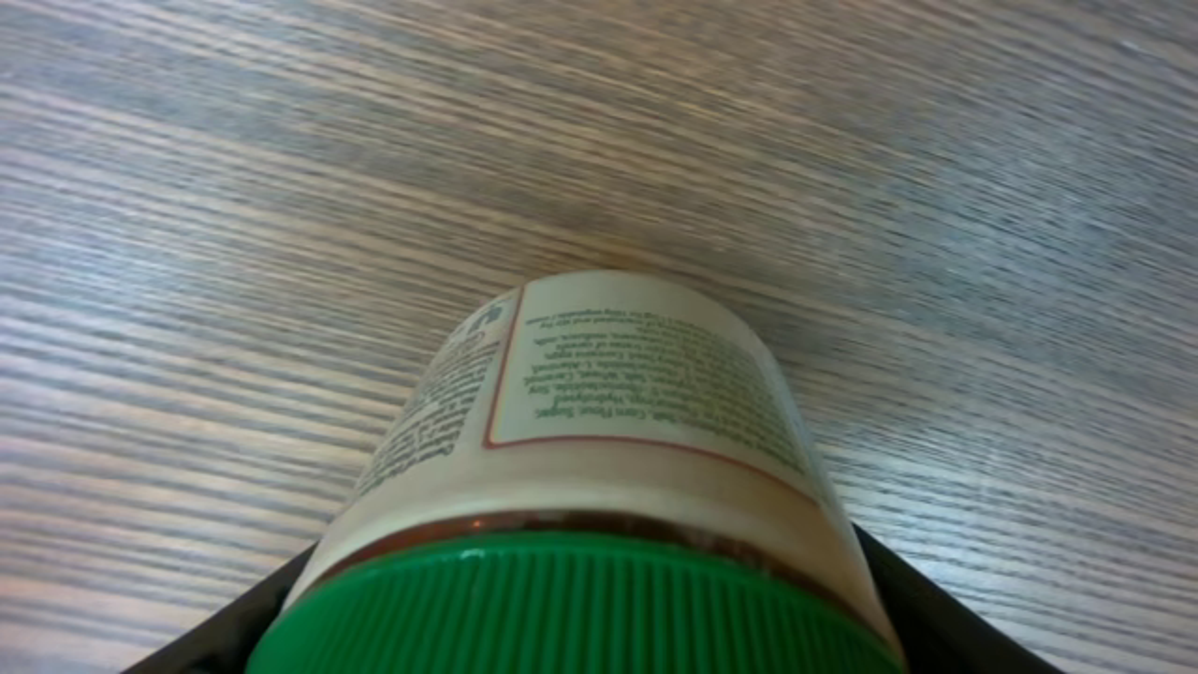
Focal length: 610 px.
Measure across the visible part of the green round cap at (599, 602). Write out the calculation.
Actual size ≈ 5.4 cm
Edge pixels: (296, 602), (826, 602)
Size in pixels = 826 - 296 = 530 px
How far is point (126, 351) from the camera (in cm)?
14.1
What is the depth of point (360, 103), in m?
0.117
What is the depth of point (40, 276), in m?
0.133
